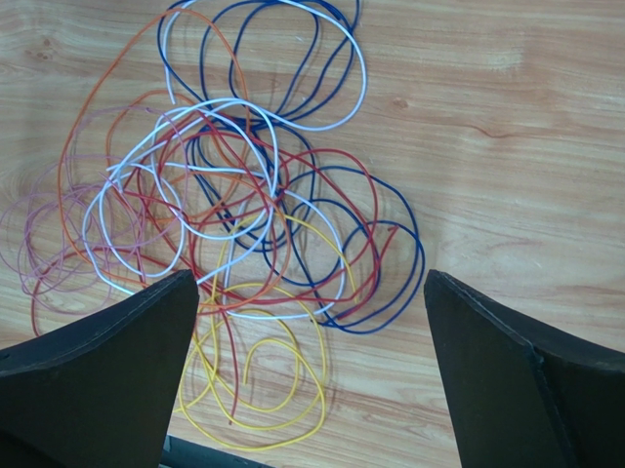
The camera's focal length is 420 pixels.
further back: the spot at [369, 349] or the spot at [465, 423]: The spot at [369, 349].
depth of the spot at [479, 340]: 4 in.
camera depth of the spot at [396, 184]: 11 in.
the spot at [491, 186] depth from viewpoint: 10 in.
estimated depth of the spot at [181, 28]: 12 in.
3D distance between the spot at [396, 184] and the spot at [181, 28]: 7 in.
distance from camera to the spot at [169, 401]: 5 in.
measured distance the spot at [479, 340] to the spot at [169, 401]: 3 in.
